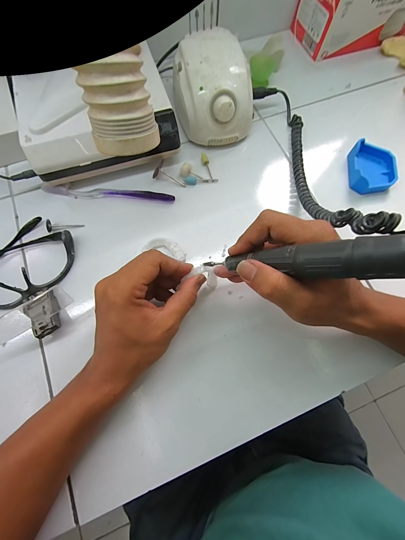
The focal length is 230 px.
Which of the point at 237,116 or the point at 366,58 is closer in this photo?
the point at 237,116

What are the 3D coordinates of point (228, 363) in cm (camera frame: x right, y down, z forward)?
(3.0, 10.9, 27.4)

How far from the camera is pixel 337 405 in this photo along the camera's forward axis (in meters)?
0.471

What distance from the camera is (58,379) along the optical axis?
0.865 ft

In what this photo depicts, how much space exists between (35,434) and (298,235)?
0.905 ft

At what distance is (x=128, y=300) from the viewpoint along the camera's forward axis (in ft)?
0.675

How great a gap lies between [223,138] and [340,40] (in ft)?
0.981

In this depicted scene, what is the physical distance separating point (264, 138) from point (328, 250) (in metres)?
0.292

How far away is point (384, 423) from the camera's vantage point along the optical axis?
0.961m

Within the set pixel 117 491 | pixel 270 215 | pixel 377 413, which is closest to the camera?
pixel 270 215

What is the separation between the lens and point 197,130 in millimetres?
342

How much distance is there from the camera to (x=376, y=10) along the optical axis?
0.387m

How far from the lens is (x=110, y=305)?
20.4 cm

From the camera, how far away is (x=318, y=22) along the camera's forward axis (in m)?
0.399

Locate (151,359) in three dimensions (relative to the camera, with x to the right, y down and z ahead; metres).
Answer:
(-0.049, 0.085, 0.222)

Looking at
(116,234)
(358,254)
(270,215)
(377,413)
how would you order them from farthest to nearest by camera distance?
(377,413), (116,234), (270,215), (358,254)

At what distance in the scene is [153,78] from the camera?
320mm

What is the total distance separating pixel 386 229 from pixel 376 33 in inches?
20.27

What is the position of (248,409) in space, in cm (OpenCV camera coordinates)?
(5.1, 15.3, 25.7)

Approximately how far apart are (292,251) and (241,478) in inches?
17.44

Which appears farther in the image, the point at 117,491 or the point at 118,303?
the point at 117,491

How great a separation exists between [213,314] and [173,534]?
1.309 feet

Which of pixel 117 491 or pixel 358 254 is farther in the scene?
pixel 117 491
